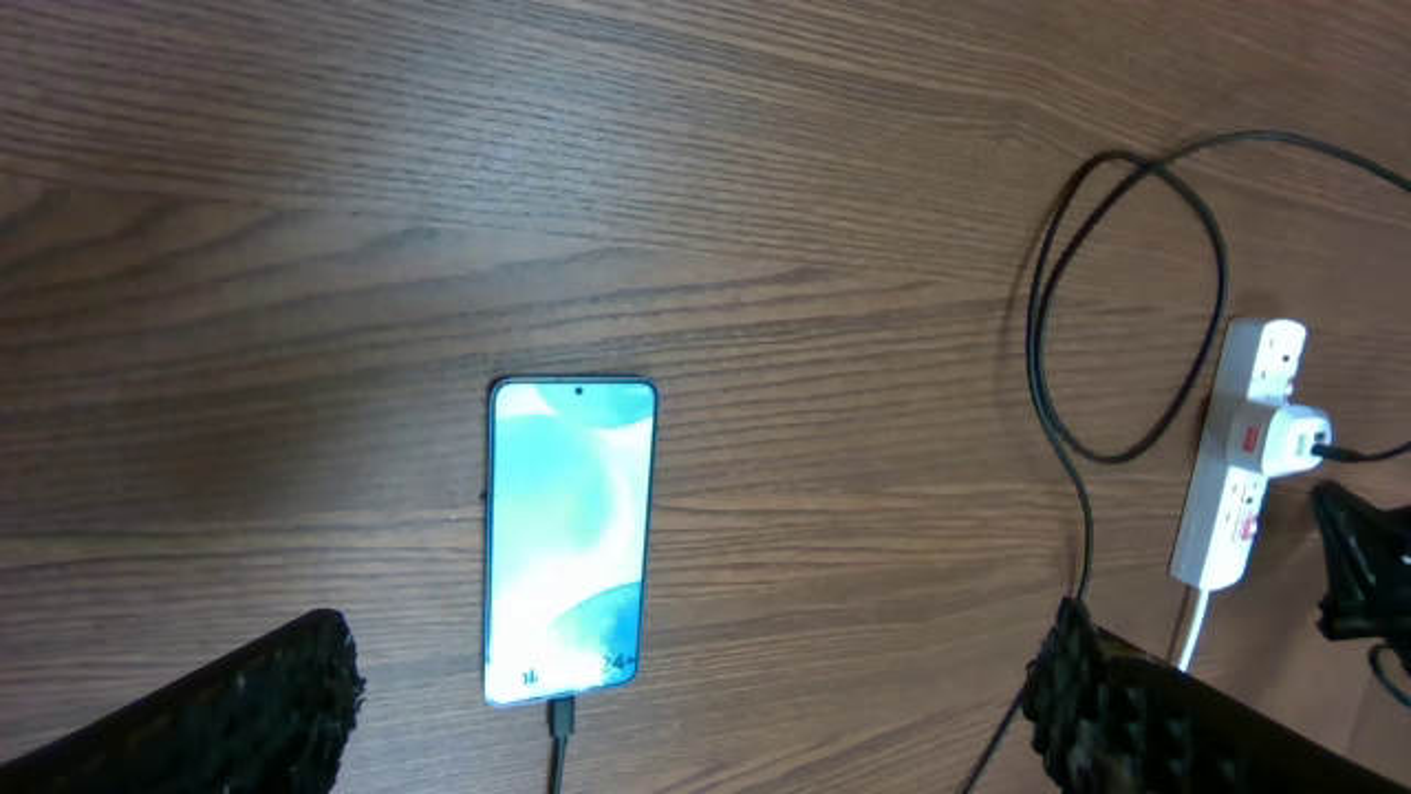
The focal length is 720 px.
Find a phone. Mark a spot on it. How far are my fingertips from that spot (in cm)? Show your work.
Where the fingertips would meet: at (699, 652), depth ≈ 9.5 cm
Phone: at (569, 433), depth ≈ 31.9 cm
Ahead = object depth - fingertip depth = 31.9 - 9.5 = 22.4 cm
Right of the fingertips ≈ -6.0 cm
Down from the fingertips ≈ -1.8 cm
Total distance = √(ahead² + right² + down²) = √(22.4² + (-6.0)² + (-1.8)²) = 23.3 cm
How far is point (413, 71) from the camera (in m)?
0.27
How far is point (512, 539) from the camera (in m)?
0.32
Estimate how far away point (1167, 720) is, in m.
0.07
